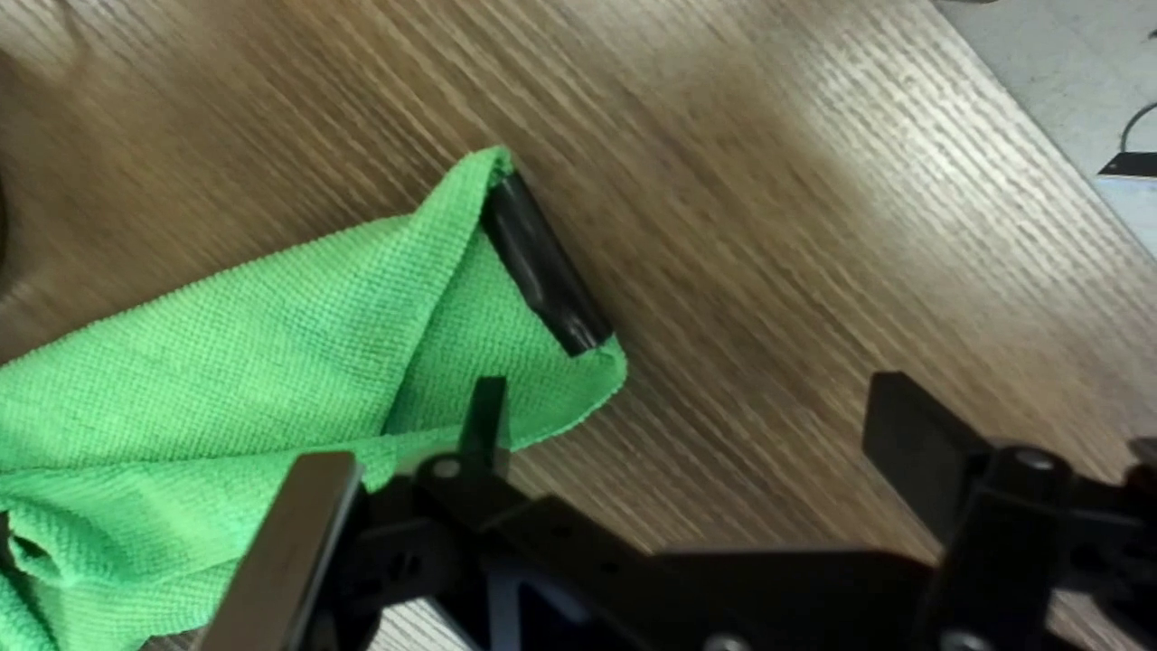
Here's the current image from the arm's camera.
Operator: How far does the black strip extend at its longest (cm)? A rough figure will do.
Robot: 5 centimetres
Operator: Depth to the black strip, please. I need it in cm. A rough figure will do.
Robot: 17 centimetres
